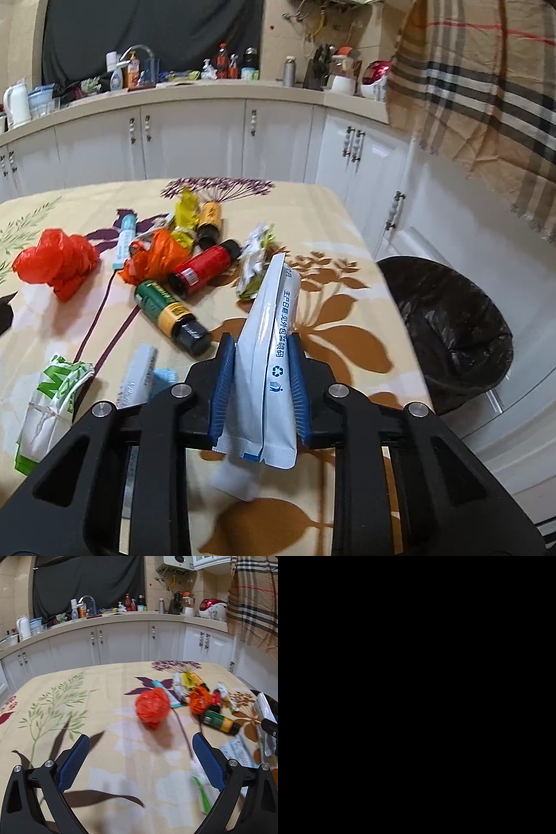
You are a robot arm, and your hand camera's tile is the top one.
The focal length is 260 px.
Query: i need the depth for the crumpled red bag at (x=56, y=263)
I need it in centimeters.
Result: 15.2
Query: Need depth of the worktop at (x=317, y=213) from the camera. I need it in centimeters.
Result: 33.6
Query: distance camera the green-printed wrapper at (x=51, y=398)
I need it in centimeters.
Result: 10.0
